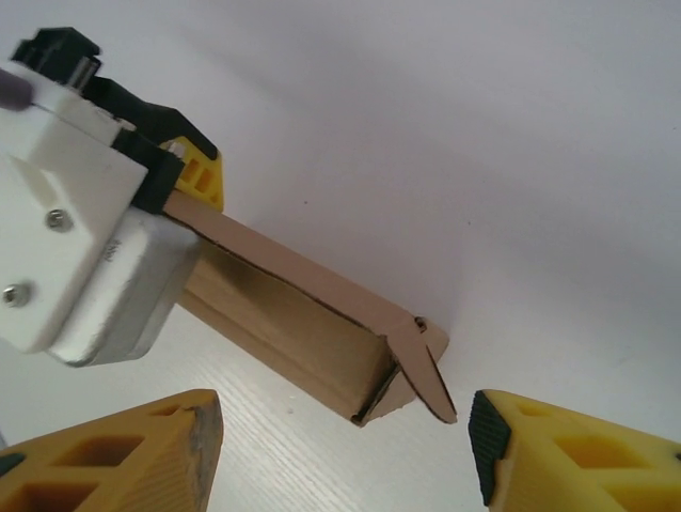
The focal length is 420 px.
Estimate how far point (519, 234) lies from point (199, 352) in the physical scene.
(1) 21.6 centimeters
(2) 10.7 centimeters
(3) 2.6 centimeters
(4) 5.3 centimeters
1
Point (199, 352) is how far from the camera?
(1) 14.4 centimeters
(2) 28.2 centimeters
2
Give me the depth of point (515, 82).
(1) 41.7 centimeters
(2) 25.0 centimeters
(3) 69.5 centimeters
2
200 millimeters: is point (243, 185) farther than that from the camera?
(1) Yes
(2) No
1
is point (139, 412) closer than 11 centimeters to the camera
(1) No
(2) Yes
2
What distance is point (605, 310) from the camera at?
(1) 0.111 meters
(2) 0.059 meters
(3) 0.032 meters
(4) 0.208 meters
4
